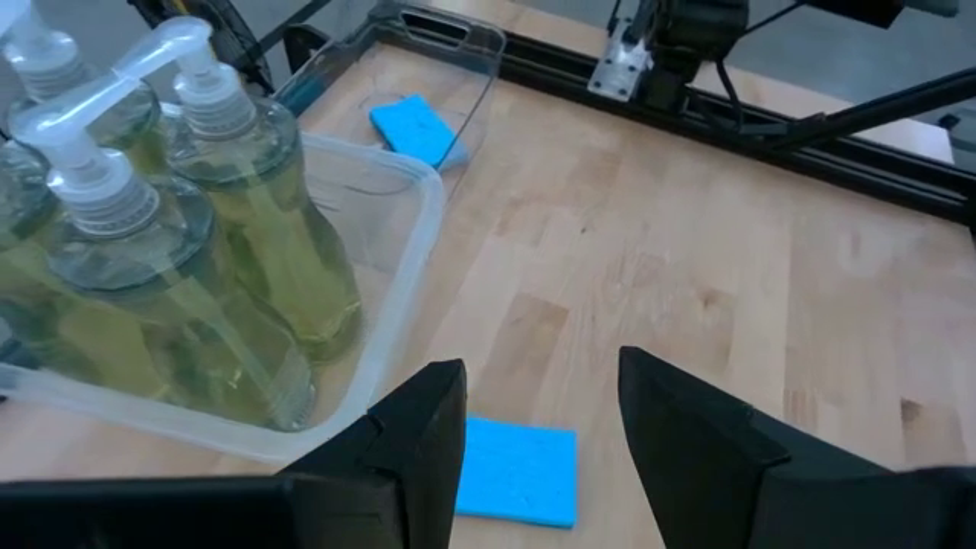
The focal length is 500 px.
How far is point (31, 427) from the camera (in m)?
0.338
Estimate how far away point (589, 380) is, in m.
0.394
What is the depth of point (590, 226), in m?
0.485
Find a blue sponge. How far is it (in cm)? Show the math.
Pixel: (520, 458)
Opposite edges: (514, 519), (527, 427)
Size in the image = √((527 − 514)² + (519 − 427)²) = 93 px
True size ≈ 6.0 cm
Depth = focal length × true size ÷ size in the image = 500 × 6.0 ÷ 93 = 32.3 cm
